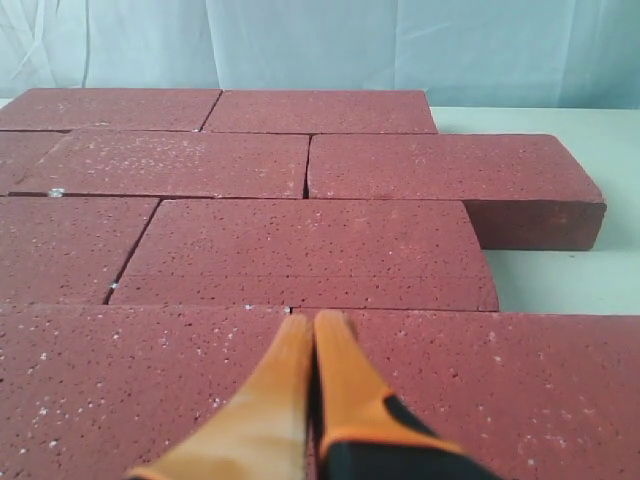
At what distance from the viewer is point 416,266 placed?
0.322 metres

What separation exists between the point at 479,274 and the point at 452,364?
3.02 inches

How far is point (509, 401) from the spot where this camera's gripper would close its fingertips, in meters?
0.163

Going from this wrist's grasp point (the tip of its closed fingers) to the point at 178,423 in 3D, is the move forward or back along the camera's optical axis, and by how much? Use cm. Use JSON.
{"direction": "forward", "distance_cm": 11.3}

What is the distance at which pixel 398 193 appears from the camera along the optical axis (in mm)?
395

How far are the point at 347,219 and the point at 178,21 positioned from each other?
0.443m

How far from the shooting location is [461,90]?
66.3cm

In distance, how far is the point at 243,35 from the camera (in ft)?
2.152

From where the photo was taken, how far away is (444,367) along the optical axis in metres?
0.257

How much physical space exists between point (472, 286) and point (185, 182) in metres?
0.243

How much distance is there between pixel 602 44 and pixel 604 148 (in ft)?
0.504

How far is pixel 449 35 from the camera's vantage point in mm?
626

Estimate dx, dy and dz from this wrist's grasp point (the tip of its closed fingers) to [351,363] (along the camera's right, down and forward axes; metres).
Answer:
(0.007, -0.005, -0.029)

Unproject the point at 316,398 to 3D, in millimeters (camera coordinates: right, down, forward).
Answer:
(0, 37, 101)

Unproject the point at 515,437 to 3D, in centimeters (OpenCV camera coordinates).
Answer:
(9.0, 9.9, 22.7)

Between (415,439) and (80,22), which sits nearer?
(415,439)

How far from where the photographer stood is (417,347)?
0.268 meters

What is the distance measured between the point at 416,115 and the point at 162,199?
0.906 feet

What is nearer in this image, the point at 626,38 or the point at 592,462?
the point at 592,462

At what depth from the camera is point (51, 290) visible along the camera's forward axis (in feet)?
1.016

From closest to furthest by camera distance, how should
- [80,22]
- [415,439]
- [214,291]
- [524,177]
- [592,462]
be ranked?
[415,439]
[592,462]
[214,291]
[524,177]
[80,22]

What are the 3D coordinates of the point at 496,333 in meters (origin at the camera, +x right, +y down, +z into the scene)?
(0.098, 0.063, 0.275)

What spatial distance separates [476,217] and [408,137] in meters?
0.119

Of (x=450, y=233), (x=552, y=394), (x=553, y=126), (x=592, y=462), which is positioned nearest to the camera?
(x=592, y=462)

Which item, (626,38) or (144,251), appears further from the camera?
(626,38)

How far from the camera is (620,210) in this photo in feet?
1.495

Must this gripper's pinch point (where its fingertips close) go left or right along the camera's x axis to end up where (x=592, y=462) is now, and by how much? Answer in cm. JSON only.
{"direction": "right", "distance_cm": 12.0}
